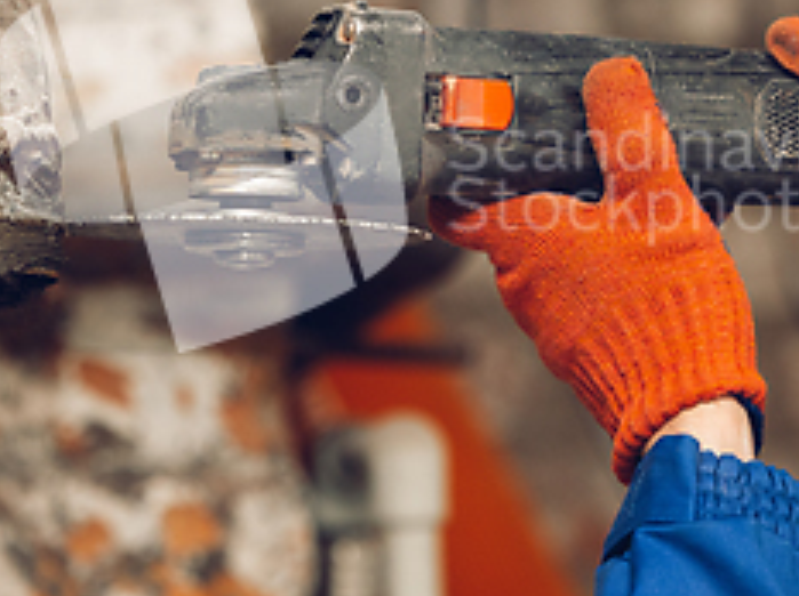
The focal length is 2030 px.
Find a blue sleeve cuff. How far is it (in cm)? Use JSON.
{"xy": [718, 498], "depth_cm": 75.3}
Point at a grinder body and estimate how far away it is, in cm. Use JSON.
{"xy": [505, 118], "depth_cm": 79.3}
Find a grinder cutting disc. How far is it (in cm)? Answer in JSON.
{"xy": [252, 234], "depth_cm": 71.1}
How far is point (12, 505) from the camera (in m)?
1.019
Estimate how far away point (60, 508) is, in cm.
101.9
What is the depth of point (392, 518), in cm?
105.5
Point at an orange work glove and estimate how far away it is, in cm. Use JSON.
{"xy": [622, 275], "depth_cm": 81.0}
